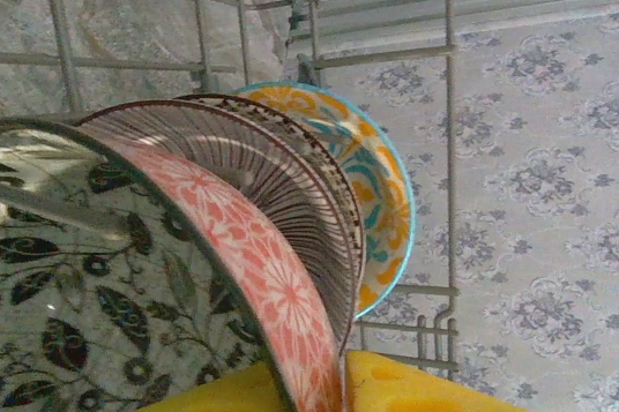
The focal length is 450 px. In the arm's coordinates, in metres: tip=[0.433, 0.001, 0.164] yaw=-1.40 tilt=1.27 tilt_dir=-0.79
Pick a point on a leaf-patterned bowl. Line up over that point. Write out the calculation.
Leaf-patterned bowl: at (75, 328)
Where the gripper would land: (15, 351)
Gap right in the picture ≈ 0.010 m
Gap up in the picture ≈ 0.005 m
Picture right, in the arm's axes = (cos(yaw), sin(yaw)) = (cos(-1.40), sin(-1.40)) = (0.170, -0.985)
Picture up, in the arm's axes = (-sin(yaw), cos(yaw)) = (0.985, 0.170)
Move = gap right · picture right + gap up · picture up = 0.010 · (0.170, -0.985) + 0.005 · (0.985, 0.170) = (0.007, -0.009) m
New position = tip + move = (0.433, 0.001) + (0.007, -0.009) = (0.440, -0.008) m
Length of the move = √(0.007² + (-0.009)²) = 0.011 m
Already lined up (within 0.02 m)? 0.011 < 0.02, so yes
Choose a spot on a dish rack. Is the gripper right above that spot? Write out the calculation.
Dish rack: at (434, 342)
Where the gripper would land: (15, 351)
Gap right in the picture ≈ 0.304 m
Gap up in the picture ≈ -0.041 m
Picture right, in the arm's axes = (cos(yaw), sin(yaw)) = (cos(-1.40), sin(-1.40)) = (0.170, -0.985)
Picture up, in the arm's axes = (-sin(yaw), cos(yaw)) = (0.985, 0.170)
Move = gap right · picture right + gap up · picture up = 0.304 · (0.170, -0.985) + (-0.041) · (0.985, 0.170) = (0.011, -0.306) m
New position = tip + move = (0.433, 0.001) + (0.011, -0.306) = (0.444, -0.305) m
Length of the move = √(0.011² + (-0.306)²) = 0.306 m
Lined up (within 0.02 m)? 0.306 ≥ 0.02, so no
